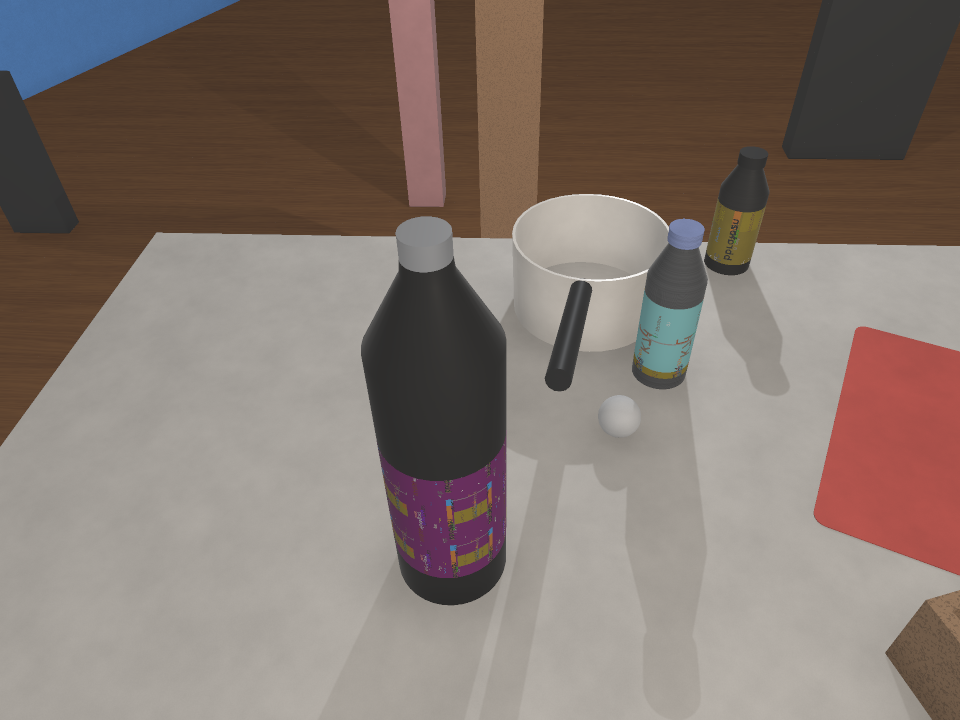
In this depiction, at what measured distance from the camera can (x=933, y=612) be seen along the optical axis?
1.532 feet

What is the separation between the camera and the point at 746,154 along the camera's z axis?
0.786 m

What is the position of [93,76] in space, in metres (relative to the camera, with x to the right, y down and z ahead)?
(-1.850, -1.357, 3.441)

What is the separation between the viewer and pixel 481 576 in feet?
1.785

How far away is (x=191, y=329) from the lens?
815mm

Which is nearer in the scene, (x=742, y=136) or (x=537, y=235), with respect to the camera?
(x=537, y=235)

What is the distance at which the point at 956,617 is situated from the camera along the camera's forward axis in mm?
462

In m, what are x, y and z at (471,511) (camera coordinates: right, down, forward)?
(-0.006, 0.102, 0.483)

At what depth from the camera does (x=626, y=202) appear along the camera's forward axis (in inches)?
32.20

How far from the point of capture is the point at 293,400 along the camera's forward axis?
28.66 inches

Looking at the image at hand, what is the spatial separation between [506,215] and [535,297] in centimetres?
113.8

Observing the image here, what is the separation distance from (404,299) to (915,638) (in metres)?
0.415

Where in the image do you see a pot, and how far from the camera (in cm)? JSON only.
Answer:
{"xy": [586, 252], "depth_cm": 87.8}

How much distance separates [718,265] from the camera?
86.5 centimetres

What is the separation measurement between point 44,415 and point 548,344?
520 mm

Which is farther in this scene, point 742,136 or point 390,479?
point 742,136

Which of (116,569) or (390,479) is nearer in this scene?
(390,479)

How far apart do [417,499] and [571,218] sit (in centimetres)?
48.0
